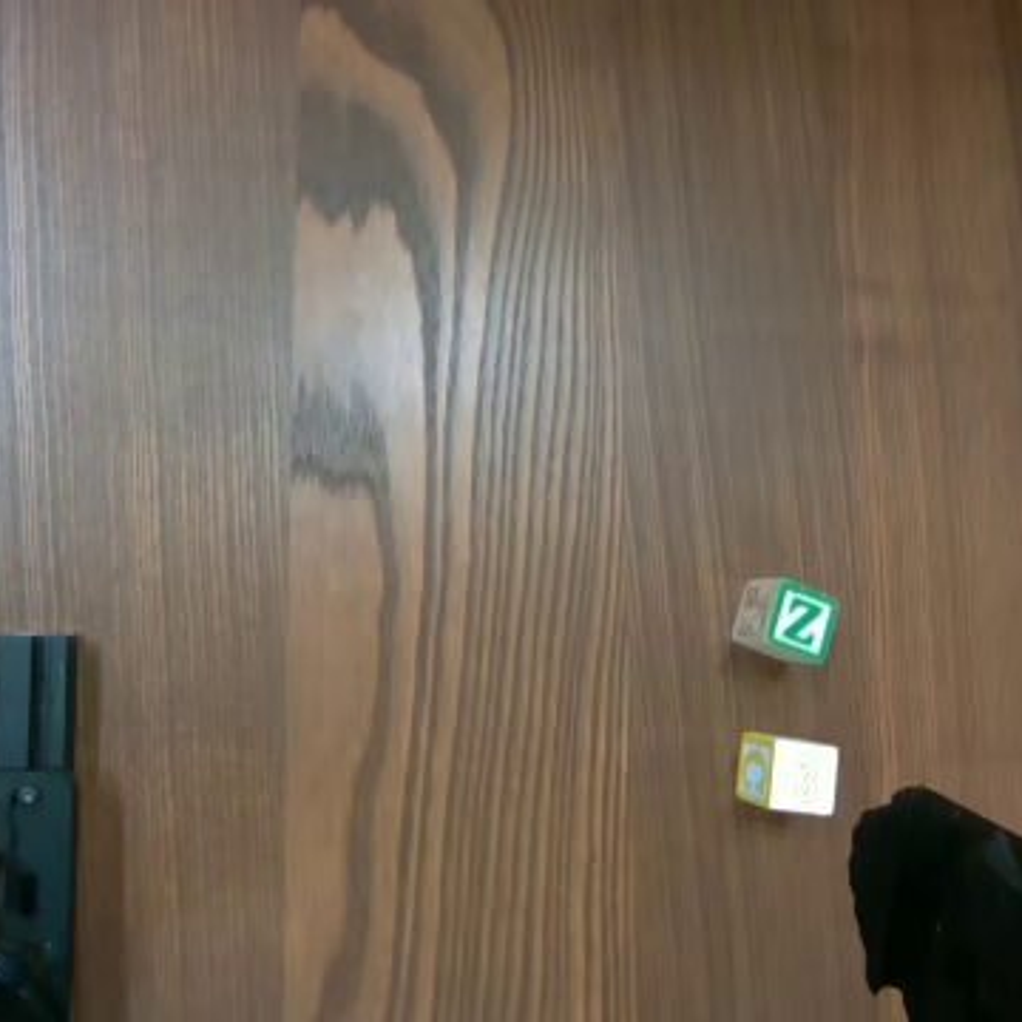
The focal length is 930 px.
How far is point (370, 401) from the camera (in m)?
0.409
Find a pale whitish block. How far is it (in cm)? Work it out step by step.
Pixel: (787, 779)
Edge pixels: (740, 768), (836, 782)
Span in pixels = √((836 - 740)² + (782 - 768)²) = 97 px
Actual span ≈ 4.0 cm
Distance from the camera = focal length × actual span / span in pixels = 930 × 4.0 / 97 = 38.4 cm
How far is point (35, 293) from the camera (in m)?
0.388
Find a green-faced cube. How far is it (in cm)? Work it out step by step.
Pixel: (787, 614)
Edge pixels: (740, 608), (834, 631)
Span in pixels = √((834 - 740)² + (631 - 608)²) = 97 px
Actual span ≈ 4.0 cm
Distance from the camera = focal length × actual span / span in pixels = 930 × 4.0 / 97 = 38.4 cm
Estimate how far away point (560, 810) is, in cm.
40.2
